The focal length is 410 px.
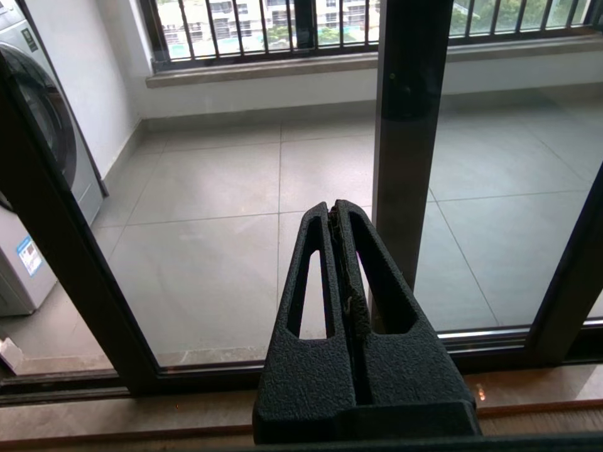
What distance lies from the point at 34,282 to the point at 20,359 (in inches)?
8.58

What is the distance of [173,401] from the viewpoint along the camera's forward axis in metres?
0.950

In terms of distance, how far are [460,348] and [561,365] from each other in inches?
9.29

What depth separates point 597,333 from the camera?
85.7 cm

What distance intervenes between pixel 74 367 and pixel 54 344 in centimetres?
12.7

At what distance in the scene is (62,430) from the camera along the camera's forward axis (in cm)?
90.8

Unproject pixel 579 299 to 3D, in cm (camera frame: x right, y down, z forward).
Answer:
(52.9, 14.1, 76.9)

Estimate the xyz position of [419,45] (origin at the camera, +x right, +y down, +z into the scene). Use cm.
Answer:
(14.6, -22.5, 50.5)

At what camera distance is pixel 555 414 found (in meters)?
0.841

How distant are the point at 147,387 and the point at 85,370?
21.1 cm

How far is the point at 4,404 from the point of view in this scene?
3.206 ft

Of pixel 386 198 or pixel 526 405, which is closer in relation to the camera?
pixel 386 198

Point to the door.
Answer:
(43, 220)

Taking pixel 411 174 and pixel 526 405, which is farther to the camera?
pixel 526 405

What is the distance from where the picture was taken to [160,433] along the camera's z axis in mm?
893

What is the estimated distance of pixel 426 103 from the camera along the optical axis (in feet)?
1.826

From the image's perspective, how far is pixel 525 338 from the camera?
2.841ft

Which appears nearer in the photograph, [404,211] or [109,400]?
[404,211]
